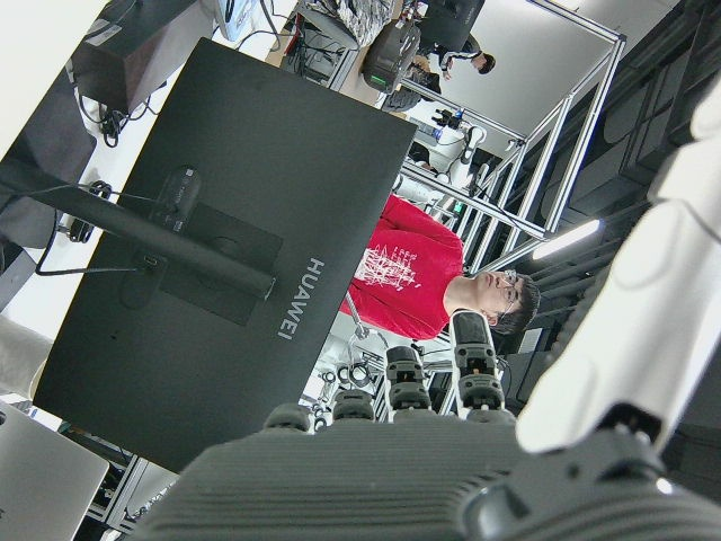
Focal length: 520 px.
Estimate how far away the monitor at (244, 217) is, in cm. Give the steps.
Real size ≈ 52.0 cm
Opposite edges: (138, 454), (306, 81)
Size in the image = √((306 − 138)² + (454 − 81)²) = 409 px
Depth = focal length × real size / size in the image = 520 × 52.0 / 409 = 66.1 cm
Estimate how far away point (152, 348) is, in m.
0.655
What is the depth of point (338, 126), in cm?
67.0
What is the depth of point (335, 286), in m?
0.657
